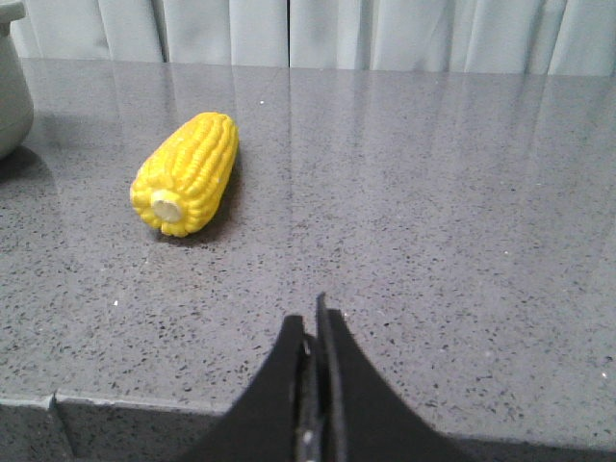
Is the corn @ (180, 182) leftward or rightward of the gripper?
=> Left
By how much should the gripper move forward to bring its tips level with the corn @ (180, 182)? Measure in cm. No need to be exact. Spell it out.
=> Sixteen centimetres
